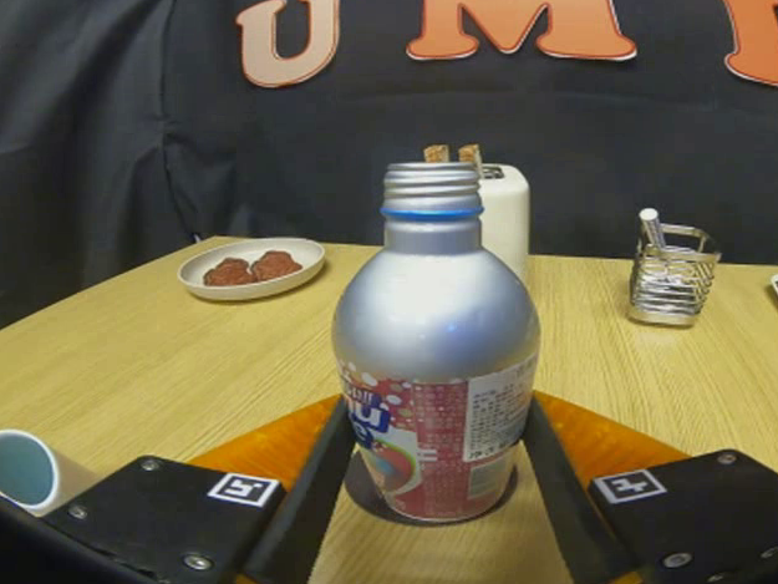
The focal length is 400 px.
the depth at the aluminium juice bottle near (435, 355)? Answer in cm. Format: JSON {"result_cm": 10.2}
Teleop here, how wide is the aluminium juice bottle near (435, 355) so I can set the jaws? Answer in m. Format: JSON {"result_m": 0.061}
